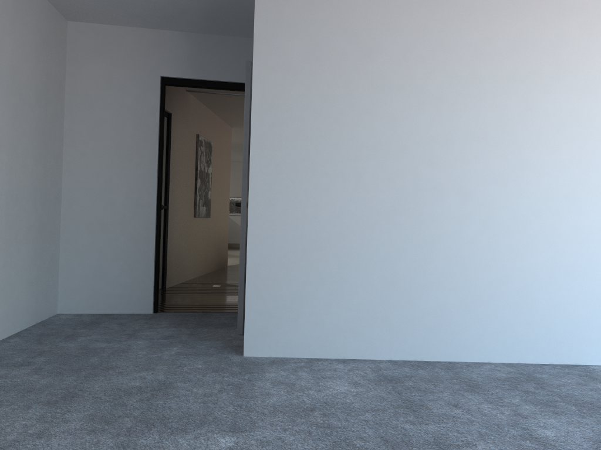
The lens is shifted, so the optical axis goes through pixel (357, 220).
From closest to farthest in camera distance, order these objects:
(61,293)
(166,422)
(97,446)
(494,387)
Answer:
(97,446), (166,422), (494,387), (61,293)

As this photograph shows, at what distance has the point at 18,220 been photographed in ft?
11.9

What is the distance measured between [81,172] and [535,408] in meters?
3.98

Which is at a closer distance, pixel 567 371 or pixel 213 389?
pixel 213 389

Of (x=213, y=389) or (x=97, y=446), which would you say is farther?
(x=213, y=389)

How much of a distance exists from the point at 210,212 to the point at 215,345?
4.74 metres

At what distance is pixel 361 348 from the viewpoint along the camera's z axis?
324 cm

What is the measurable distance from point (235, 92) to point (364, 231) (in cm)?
419

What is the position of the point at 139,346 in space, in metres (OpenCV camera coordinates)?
(-1.43, 0.83, 3.38)

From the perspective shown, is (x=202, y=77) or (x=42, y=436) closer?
(x=42, y=436)

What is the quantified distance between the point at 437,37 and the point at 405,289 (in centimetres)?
161

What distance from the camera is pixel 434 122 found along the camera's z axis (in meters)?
3.26

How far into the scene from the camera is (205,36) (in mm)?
4608

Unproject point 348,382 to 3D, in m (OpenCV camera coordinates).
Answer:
(-0.05, 0.87, 2.76)

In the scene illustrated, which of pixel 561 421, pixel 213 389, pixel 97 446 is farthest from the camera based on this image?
pixel 213 389

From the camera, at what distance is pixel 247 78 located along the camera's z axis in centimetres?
382

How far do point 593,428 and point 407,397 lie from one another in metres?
0.83

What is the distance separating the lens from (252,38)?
4.68m

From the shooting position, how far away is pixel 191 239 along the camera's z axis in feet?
23.3

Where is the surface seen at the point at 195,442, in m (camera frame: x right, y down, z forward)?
(-0.62, 0.85, 1.96)

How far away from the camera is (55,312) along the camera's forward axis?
4338 mm

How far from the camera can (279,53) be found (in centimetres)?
323

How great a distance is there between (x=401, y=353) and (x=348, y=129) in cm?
144
